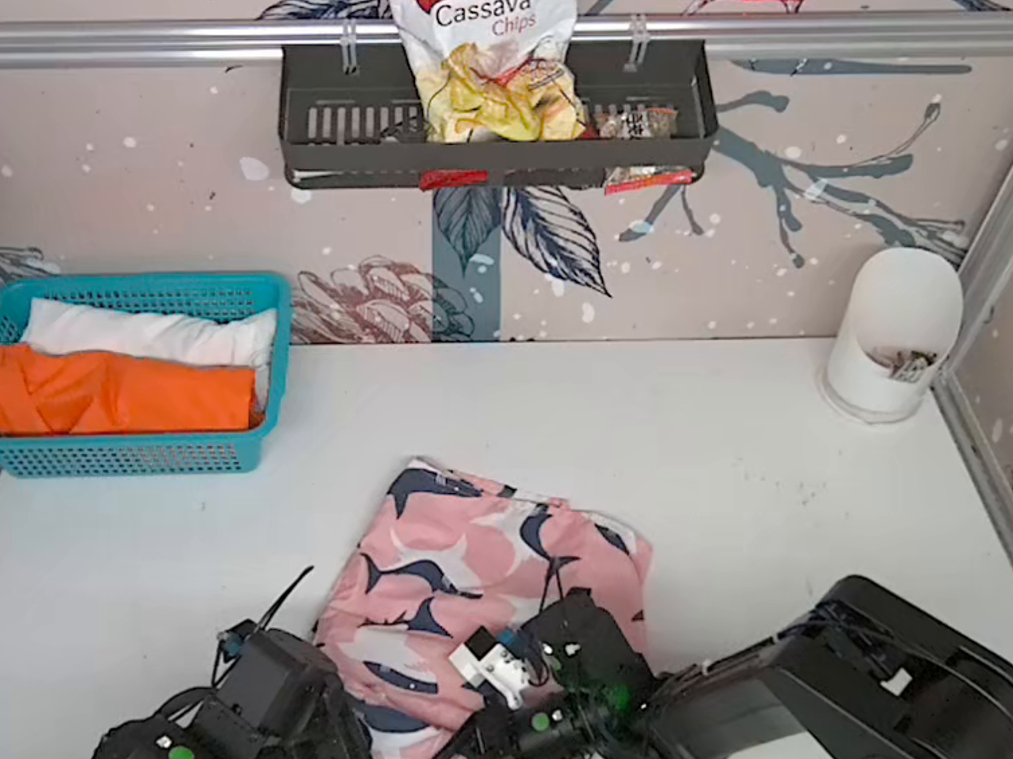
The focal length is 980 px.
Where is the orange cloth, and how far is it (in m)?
(20, 388), 1.081 m
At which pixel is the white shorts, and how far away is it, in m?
(246, 344), 1.139 m
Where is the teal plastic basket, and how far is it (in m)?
(148, 374), 1.118 m
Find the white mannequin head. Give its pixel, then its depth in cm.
(906, 301), 112.1 cm
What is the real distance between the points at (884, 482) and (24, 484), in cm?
97.0
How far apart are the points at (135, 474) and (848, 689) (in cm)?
79.7
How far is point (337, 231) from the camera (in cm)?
117.1
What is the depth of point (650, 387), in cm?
119.4
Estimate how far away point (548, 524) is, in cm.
104.8
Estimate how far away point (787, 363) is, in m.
1.22
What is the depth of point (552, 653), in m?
0.80
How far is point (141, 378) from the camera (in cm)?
111.3
